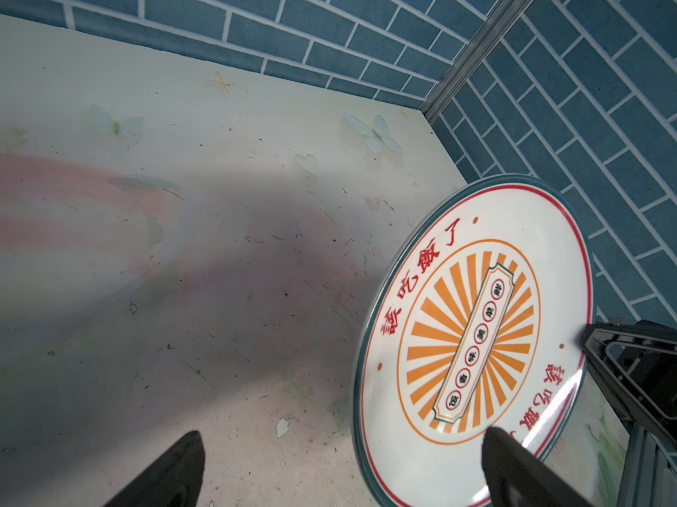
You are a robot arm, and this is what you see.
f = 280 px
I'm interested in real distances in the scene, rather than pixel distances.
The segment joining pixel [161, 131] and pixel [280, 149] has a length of thirteen centimetres.
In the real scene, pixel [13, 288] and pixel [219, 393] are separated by fourteen centimetres, point to point.
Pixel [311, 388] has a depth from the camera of twenty-four centimetres.
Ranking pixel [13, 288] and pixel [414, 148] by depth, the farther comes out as pixel [414, 148].
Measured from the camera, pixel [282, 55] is forty-five centimetres away.
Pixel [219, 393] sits twenty centimetres from the camera.
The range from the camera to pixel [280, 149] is thirty-seven centimetres.
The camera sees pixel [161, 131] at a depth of twenty-nine centimetres.
